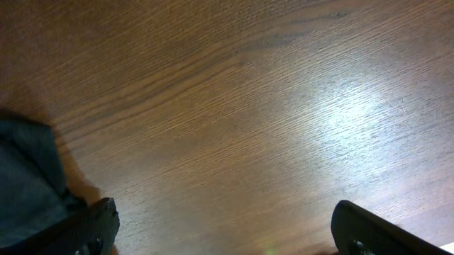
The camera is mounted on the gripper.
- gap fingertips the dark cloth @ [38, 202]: 0.276 m
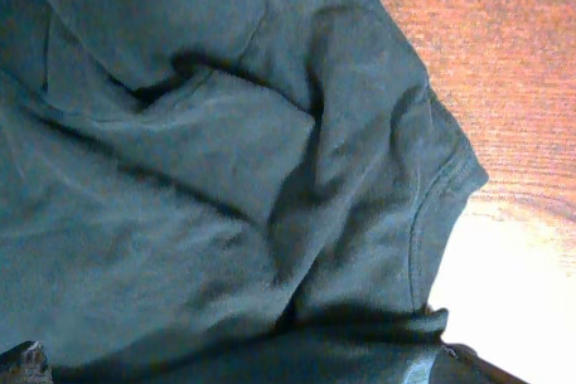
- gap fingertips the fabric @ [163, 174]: 0.140 m
